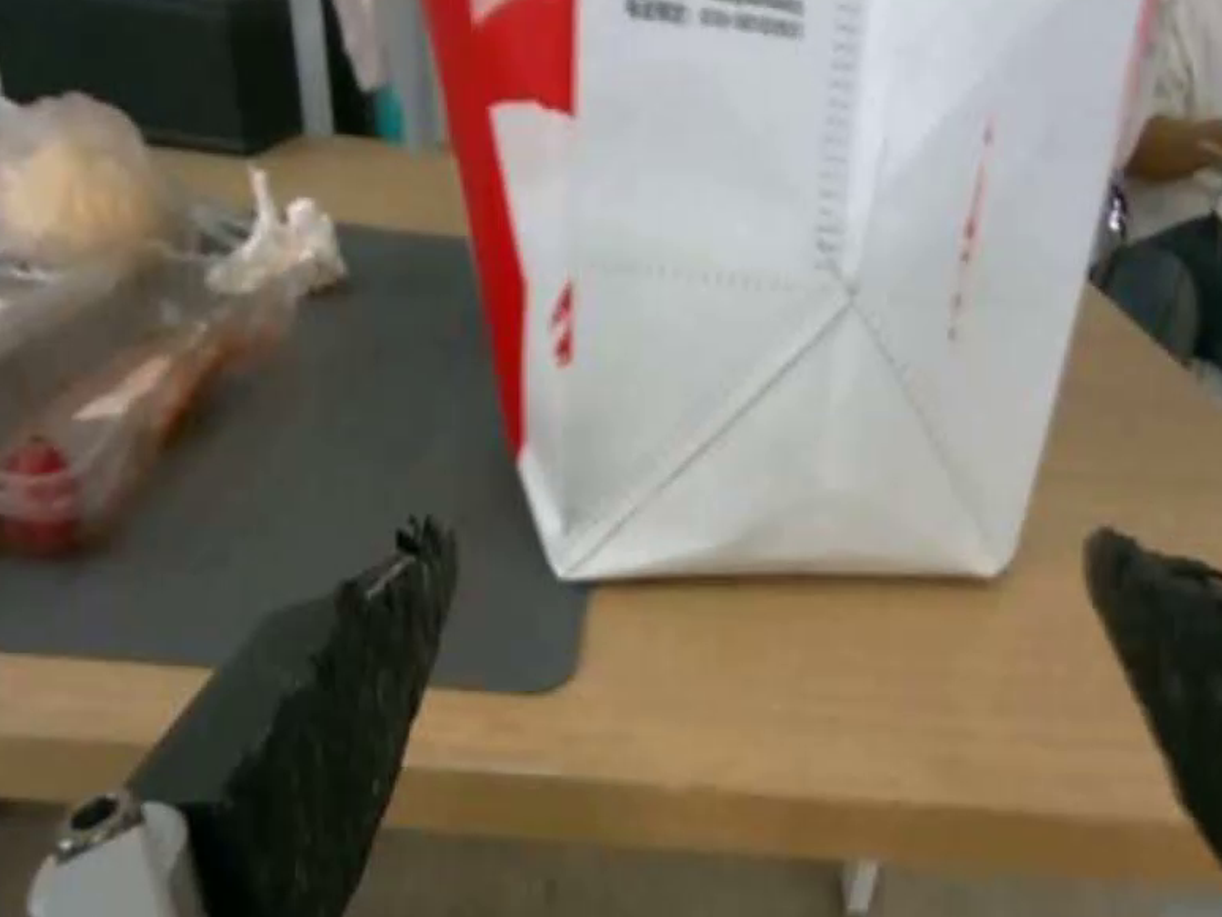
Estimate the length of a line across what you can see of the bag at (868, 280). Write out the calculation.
Actual span ≈ 23.4 cm
Opposite edges: (481, 280), (1082, 280)
Apparent span = 1082 − 481 = 601 px
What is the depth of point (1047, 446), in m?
0.434
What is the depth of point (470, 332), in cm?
46.4
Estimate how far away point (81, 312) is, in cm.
38.2
